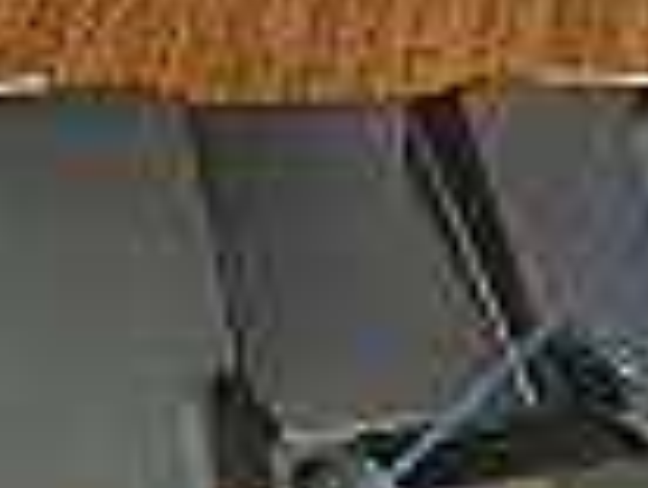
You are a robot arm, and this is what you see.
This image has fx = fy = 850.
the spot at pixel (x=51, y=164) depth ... 46 cm.
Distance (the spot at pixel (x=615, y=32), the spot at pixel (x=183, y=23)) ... 53 cm.
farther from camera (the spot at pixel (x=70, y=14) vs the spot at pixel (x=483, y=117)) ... The spot at pixel (x=70, y=14).
